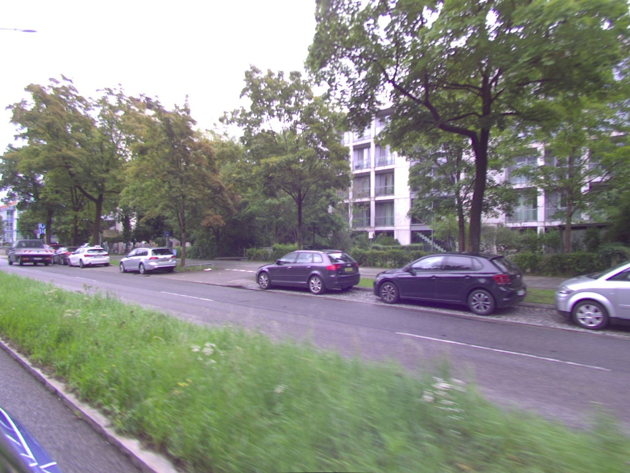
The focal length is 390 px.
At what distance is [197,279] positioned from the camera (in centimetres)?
1954

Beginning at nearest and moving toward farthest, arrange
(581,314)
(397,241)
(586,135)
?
(581,314)
(586,135)
(397,241)

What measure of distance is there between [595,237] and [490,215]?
524cm

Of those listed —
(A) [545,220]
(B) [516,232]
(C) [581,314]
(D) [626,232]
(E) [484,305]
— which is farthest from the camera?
(A) [545,220]

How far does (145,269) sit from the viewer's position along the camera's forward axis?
21.7m

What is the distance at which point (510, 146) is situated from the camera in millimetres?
17216

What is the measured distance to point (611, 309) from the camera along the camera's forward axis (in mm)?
7266

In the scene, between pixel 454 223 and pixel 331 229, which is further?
pixel 331 229

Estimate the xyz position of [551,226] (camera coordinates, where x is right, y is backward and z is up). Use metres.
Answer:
(18.32, -29.75, 0.78)

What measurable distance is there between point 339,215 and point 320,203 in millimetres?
7081

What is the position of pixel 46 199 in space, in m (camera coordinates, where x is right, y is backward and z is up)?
(-28.97, -43.41, 3.88)

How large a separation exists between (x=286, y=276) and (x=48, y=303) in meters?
7.36

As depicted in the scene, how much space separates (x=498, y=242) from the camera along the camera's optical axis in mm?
25965

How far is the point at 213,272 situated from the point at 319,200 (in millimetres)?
13297

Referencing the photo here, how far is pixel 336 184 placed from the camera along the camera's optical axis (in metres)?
18.5

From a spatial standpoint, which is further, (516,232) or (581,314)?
(516,232)

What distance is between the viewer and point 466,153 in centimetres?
2349

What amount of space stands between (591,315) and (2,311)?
1087 cm

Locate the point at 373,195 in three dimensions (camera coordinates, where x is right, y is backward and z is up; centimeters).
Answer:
(621, -4133, 421)

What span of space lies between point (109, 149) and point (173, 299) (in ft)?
93.2

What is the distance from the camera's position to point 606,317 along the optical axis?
745 centimetres

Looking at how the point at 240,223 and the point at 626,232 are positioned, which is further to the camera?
the point at 240,223

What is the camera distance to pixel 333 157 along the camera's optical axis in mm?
17037
